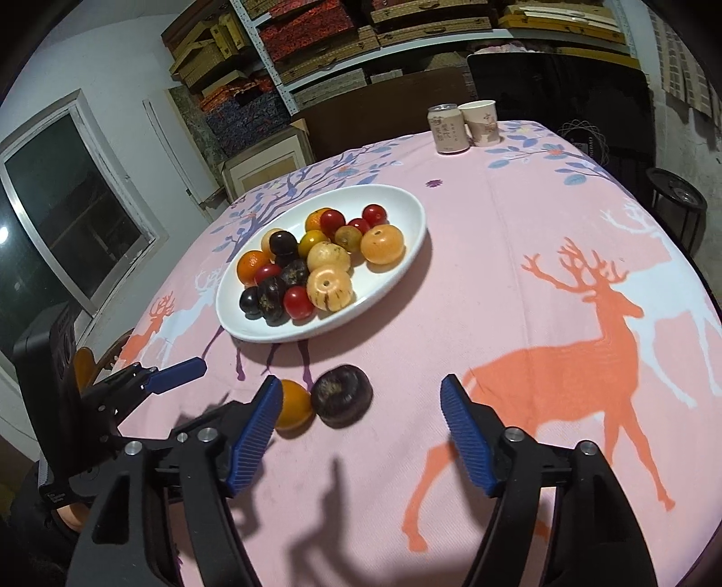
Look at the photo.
1. distance camera pixel (563,405)
In cm, please. Digits only.
13.2
2. Pixel (534,304) and pixel (156,211): which is further from the camera?
pixel (156,211)
3. What distance separates pixel (281,207) from the camera, in cm? Digits only.
51.4
4. I want to know how far pixel (323,478) is from the camera. In cm, please. Digits only.
16.0
5. Which has the larger distance to the camera, pixel (141,236) or pixel (400,366)?
pixel (141,236)
6. how far apart pixel (156,211) and pixel (400,366)
In cm, please. Digits only.
160.7
